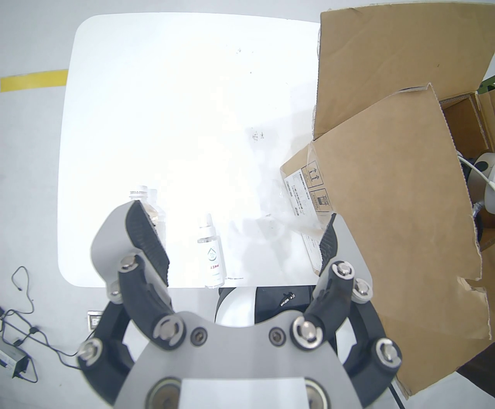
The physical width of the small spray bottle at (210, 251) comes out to 4 cm.
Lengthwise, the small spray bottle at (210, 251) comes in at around 13 cm.
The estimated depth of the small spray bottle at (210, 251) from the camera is 34 cm.
